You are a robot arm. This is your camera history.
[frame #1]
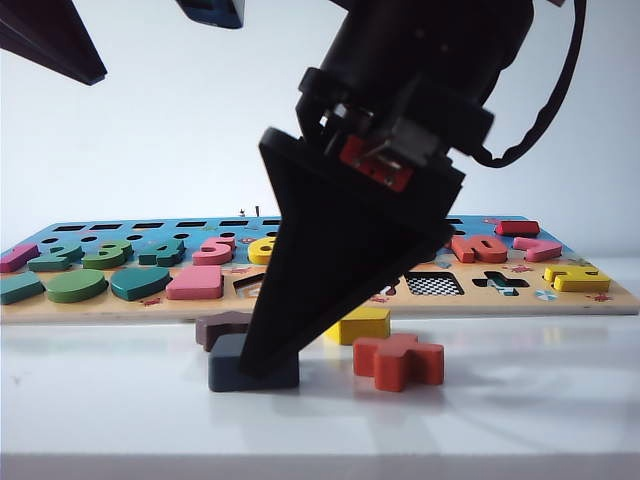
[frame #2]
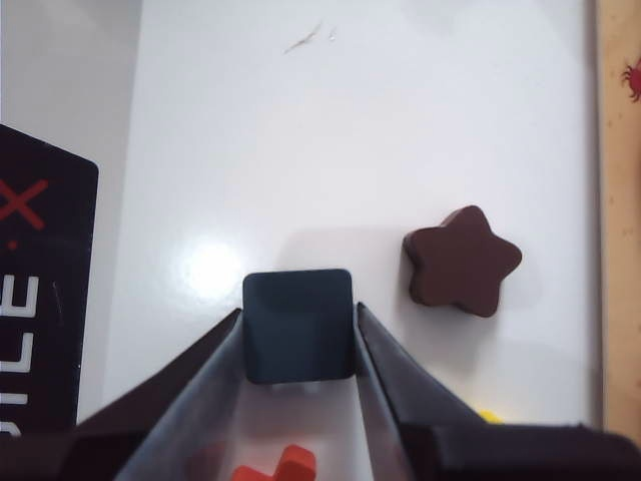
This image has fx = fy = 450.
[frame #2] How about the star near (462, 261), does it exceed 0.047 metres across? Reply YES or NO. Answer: NO.
